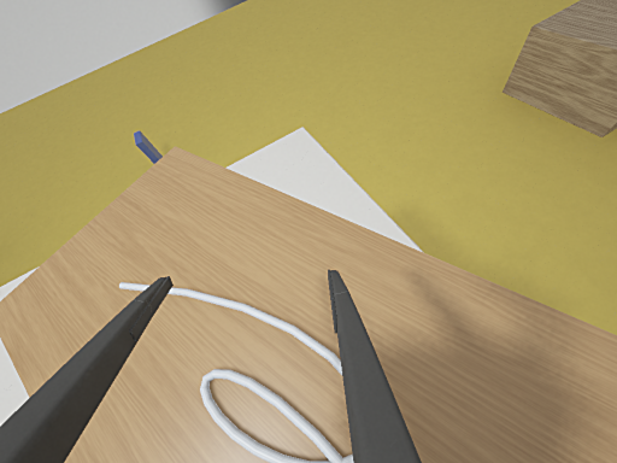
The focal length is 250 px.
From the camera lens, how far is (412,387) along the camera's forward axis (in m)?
0.177

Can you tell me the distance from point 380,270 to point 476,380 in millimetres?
99

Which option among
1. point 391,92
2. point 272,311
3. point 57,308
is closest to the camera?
point 272,311

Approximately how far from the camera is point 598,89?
1.216 m

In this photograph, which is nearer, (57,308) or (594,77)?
(57,308)

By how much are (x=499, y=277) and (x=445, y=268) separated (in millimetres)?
1089

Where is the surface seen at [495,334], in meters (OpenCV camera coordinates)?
(0.136, 0.075, 0.184)

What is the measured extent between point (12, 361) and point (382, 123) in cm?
183.9

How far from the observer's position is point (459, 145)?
1.456 metres

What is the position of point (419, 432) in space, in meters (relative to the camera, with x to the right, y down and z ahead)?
(0.073, 0.131, 0.164)

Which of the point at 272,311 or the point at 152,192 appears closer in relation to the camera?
the point at 272,311

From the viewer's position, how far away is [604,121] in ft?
4.114

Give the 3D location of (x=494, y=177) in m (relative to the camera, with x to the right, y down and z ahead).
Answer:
(0.959, -0.276, 1.301)

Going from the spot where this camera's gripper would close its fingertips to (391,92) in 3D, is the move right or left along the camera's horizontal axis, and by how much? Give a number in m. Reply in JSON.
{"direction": "right", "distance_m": 0.626}

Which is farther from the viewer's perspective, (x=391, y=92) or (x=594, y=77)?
(x=391, y=92)

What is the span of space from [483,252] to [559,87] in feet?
3.434

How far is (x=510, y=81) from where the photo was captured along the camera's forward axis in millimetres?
1532

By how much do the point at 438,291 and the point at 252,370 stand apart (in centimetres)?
16.4

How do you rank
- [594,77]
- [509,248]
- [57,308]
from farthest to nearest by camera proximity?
[594,77]
[509,248]
[57,308]

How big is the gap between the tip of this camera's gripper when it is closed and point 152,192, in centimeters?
30.9

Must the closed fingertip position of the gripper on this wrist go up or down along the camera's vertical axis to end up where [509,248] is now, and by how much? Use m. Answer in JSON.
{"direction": "down", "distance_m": 0.056}

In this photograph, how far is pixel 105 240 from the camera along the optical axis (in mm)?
314

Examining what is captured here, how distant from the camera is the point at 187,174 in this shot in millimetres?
350

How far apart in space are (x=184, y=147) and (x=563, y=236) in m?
2.361

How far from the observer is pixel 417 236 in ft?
3.994

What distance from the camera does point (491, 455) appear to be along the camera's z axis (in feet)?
0.501

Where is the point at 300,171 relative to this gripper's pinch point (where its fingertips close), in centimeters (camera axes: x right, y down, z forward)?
(1.6, -9.3, 19.9)
